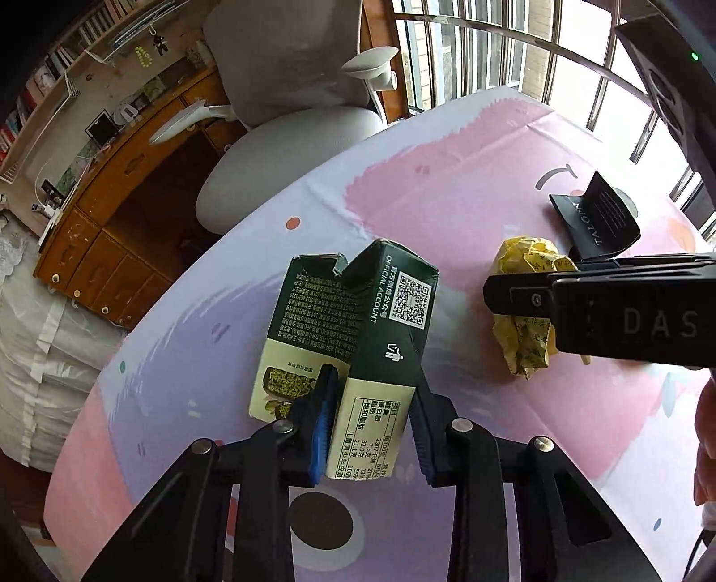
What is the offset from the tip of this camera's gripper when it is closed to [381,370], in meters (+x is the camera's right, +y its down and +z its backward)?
(0.008, -0.009, 0.031)

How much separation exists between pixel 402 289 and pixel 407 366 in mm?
30

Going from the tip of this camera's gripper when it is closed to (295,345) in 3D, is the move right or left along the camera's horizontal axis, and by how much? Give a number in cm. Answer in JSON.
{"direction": "left", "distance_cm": 3.5}

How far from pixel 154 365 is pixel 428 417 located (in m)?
0.29

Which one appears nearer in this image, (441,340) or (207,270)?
(441,340)

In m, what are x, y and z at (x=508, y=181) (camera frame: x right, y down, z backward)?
(0.145, -0.117, -0.222)

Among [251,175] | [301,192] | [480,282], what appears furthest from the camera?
[251,175]

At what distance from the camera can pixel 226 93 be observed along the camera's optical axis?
656 millimetres

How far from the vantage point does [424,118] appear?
0.919ft

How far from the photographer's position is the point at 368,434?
95 millimetres

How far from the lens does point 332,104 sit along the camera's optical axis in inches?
27.95

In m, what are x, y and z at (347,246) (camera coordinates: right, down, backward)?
(-0.011, -0.047, -0.231)

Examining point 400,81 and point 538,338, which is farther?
point 400,81

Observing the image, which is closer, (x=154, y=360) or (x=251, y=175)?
(x=154, y=360)

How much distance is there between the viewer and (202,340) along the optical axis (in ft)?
0.75

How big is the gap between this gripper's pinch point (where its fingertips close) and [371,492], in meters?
0.10

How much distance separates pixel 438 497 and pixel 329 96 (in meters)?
0.94

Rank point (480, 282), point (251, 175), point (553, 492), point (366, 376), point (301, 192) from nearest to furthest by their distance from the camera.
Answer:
point (553, 492) < point (366, 376) < point (480, 282) < point (301, 192) < point (251, 175)

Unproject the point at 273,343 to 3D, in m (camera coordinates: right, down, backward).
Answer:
(-0.049, 0.024, -0.150)

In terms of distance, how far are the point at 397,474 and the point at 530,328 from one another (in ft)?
0.40

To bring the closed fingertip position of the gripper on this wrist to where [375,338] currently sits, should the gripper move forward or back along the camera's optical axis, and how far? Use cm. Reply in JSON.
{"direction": "back", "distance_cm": 2.9}

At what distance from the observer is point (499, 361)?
0.548ft

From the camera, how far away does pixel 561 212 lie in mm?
187

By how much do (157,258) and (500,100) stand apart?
1505mm

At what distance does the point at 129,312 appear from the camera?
3.764 ft

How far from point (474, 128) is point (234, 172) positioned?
0.71m

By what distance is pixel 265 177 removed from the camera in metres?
0.67
